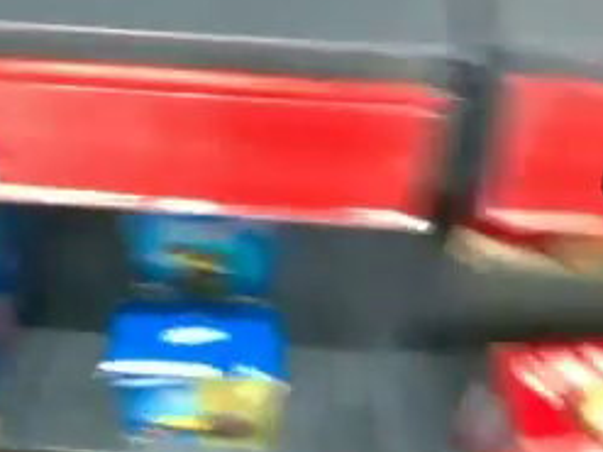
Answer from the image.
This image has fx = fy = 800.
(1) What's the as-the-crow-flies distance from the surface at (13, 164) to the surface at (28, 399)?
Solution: Estimated: 37.5 centimeters.
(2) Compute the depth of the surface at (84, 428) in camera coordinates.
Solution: About 54.4 centimeters from the camera.
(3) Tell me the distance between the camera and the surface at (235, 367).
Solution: Maybe 46.2 centimeters.
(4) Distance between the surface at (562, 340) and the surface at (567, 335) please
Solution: roughly 0.6 centimeters
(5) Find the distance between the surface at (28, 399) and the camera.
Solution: Depth: 55.1 centimeters.
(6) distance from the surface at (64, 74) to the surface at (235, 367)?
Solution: Best guess: 28.7 centimeters.
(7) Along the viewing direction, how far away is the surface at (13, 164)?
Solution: Roughly 22.0 centimeters.
